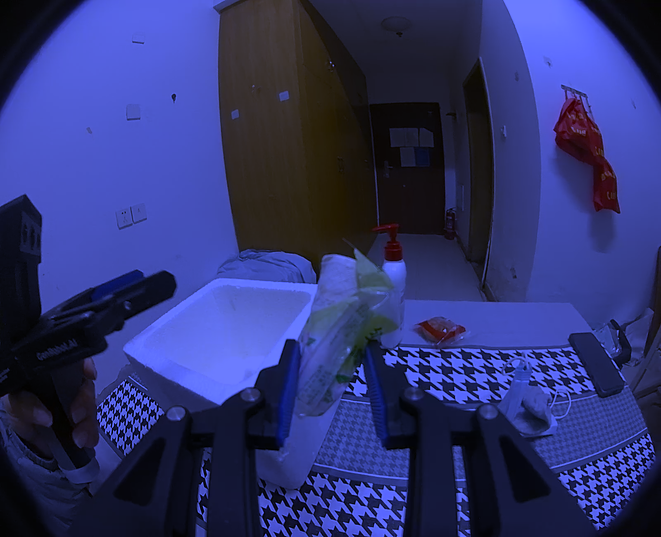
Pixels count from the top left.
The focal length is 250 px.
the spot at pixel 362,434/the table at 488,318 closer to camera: The spot at pixel 362,434
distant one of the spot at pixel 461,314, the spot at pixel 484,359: The spot at pixel 461,314
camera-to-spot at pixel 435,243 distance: 129 in
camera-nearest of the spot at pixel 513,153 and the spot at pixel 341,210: The spot at pixel 513,153
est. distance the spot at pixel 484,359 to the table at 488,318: 5 in
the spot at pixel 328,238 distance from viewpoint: 69 in
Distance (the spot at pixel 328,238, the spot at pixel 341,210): 15 in
